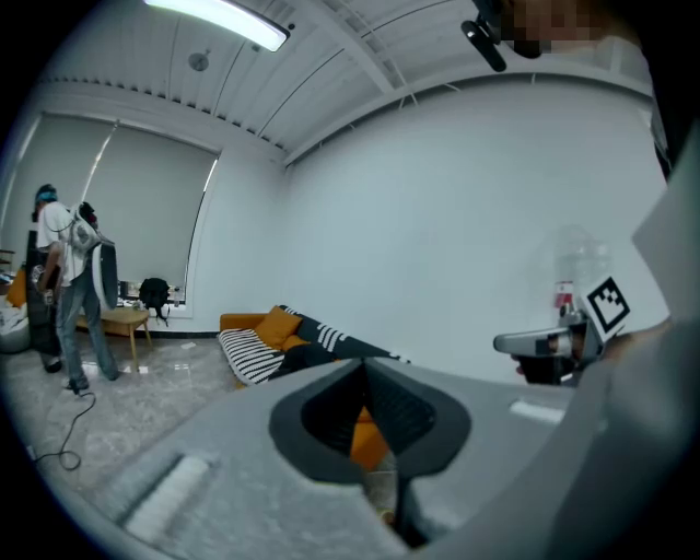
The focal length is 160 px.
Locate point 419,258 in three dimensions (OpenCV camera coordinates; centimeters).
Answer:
(37.8, -11.8, 93.3)

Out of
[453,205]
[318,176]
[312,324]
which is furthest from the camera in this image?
[318,176]

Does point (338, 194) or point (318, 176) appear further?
point (318, 176)

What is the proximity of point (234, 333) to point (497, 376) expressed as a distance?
78.98 inches

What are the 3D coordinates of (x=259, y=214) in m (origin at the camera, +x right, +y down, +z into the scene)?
(-1.364, -0.912, 2.085)

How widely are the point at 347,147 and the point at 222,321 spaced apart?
7.243ft

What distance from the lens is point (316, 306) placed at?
1.455 m

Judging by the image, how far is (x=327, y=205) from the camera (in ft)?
5.079

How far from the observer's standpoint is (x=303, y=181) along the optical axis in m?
1.954

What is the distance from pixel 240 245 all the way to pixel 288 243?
2.395 feet

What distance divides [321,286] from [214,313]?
5.377 ft

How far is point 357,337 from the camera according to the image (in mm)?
1138

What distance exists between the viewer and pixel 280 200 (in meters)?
2.248

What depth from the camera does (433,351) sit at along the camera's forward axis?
0.807m

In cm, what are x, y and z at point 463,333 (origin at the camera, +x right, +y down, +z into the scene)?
(54.4, 27.6, 72.6)

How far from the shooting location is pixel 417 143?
1005 mm

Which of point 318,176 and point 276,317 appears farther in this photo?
point 318,176

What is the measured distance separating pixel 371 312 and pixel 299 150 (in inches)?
91.24

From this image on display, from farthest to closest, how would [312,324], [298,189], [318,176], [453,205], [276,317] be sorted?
1. [298,189]
2. [318,176]
3. [276,317]
4. [312,324]
5. [453,205]

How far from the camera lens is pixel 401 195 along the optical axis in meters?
1.050

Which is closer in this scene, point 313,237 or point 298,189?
point 313,237

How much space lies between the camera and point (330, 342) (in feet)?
3.884

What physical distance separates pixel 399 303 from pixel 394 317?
95 mm
